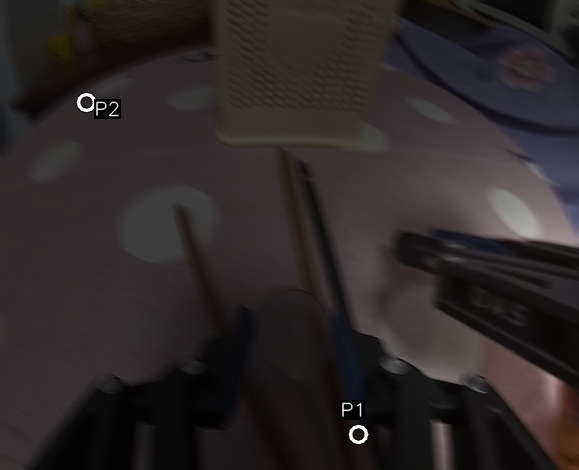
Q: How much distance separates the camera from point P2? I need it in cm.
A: ~31.0 cm
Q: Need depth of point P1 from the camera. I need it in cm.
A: ~10.7 cm
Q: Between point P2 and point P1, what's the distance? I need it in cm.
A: ~49.3 cm
